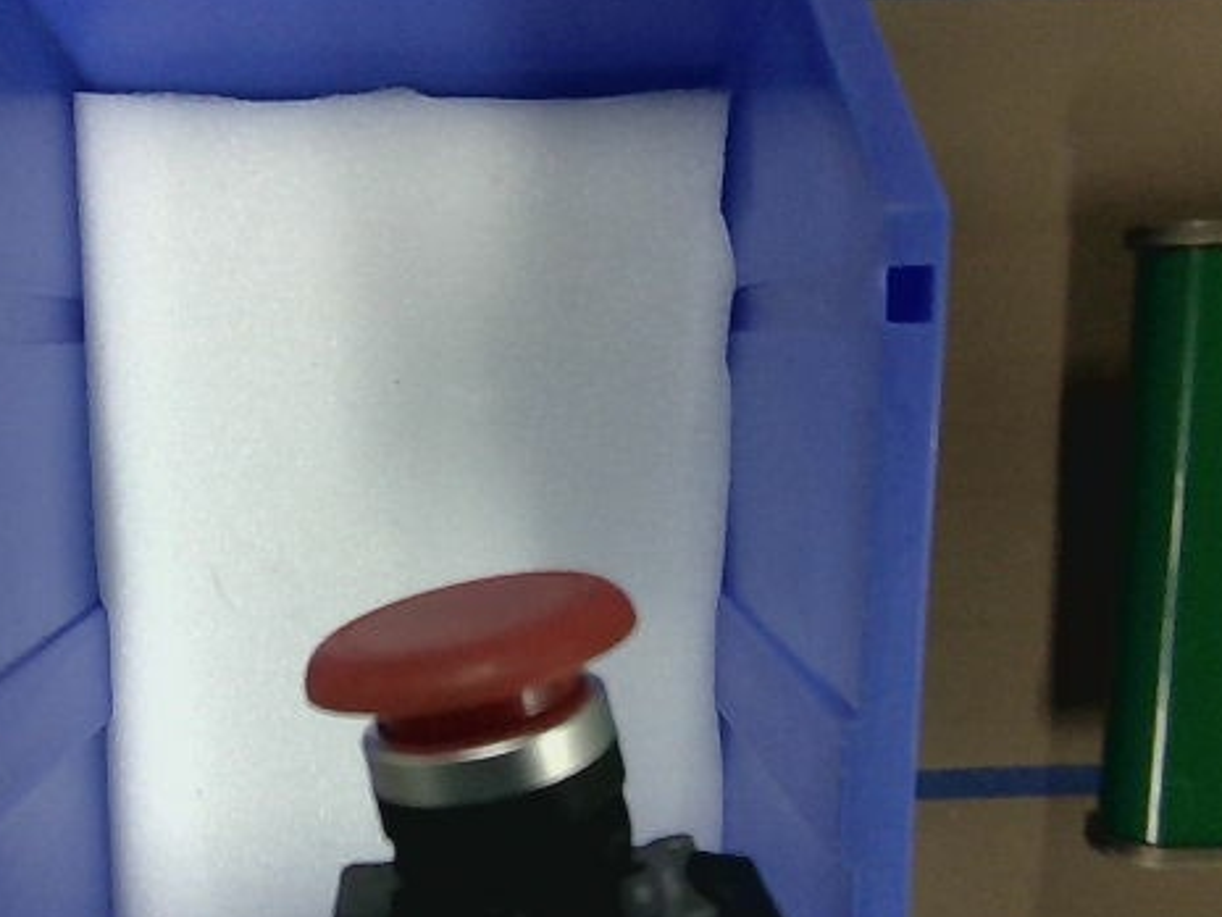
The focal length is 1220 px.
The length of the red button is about 4.1 cm.
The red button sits 14.1 cm from the camera.
